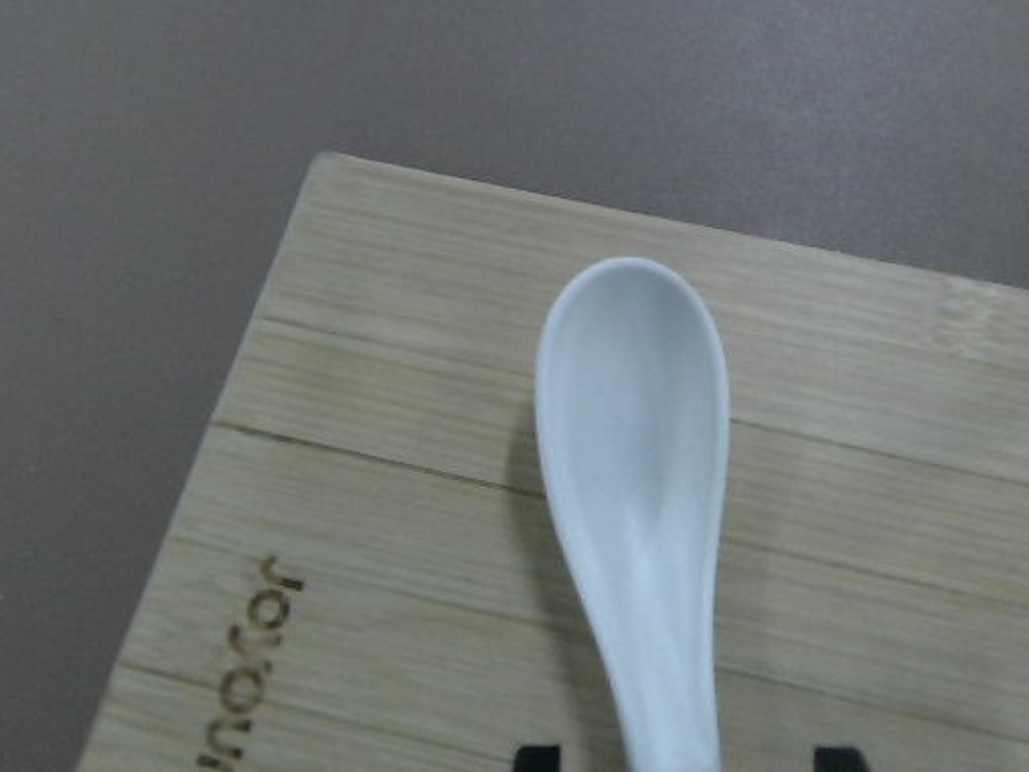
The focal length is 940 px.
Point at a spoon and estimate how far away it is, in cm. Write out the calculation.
Position in the image: (632, 388)
Edges: (551, 514), (720, 514)
Apparent span = 720 - 551 = 169 px
Actual span: about 3.0 cm
Depth = focal length * actual span / apparent span = 940 * 3.0 / 169 = 16.7 cm
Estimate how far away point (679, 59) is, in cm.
23.6
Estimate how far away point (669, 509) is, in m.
0.168
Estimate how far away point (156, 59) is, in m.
0.235
